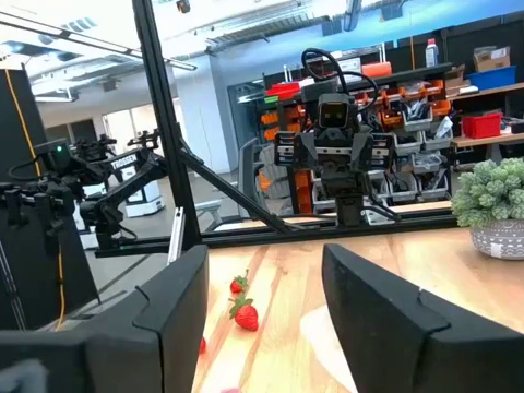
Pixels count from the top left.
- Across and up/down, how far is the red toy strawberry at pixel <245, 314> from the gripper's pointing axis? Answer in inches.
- Right 0.3 in, down 9.9 in.
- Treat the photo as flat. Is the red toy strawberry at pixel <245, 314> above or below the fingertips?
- Below.
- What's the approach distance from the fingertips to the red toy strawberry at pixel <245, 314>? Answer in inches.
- Approx. 11.4 in.
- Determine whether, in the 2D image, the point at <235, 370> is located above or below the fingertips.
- Below.
